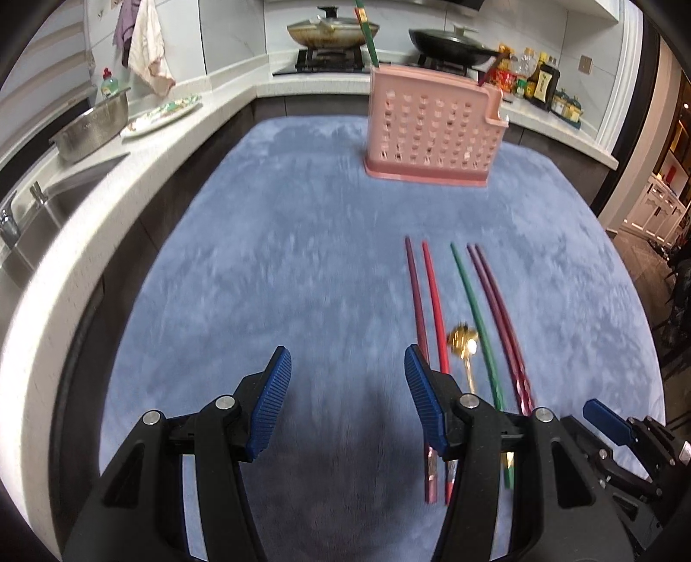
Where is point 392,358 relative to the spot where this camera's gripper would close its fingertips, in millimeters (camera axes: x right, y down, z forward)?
(35, 24, 64)

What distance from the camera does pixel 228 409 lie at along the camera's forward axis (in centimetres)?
7.1

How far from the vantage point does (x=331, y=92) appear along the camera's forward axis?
1.853 ft

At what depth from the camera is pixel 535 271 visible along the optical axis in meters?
0.25

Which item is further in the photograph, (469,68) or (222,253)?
(469,68)

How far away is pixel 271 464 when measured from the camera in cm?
14.6

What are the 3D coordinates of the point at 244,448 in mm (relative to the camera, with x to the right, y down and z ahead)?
(-29, 48, 61)

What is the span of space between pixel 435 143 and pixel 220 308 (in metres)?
0.30

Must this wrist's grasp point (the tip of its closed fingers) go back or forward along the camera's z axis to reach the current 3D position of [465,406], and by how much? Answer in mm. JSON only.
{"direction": "back", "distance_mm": 59}

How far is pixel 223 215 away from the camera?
0.945 ft

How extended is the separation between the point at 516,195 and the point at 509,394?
0.31 metres

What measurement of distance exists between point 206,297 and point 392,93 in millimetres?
290

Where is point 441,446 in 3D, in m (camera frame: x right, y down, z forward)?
(0.028, 0.049, 0.064)

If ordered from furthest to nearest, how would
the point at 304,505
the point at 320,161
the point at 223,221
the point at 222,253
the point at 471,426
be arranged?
the point at 320,161
the point at 223,221
the point at 222,253
the point at 304,505
the point at 471,426

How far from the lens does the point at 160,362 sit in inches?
7.17

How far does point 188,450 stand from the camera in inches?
2.44

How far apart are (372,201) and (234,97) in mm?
443

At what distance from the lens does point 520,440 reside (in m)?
0.06

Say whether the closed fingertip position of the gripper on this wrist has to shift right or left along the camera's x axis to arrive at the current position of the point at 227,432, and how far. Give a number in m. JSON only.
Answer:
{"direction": "left", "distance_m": 0.035}

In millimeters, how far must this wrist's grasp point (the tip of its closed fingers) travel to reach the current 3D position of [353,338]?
75

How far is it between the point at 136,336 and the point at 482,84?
0.48 m

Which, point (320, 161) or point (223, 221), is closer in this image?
point (223, 221)

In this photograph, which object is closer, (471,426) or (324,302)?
(471,426)

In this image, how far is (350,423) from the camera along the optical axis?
16.6 centimetres

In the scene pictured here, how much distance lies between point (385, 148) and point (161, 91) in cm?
72.7

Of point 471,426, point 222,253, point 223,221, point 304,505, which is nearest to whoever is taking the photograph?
point 471,426

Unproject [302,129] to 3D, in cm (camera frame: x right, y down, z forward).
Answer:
(-8.1, -28.2, 43.3)
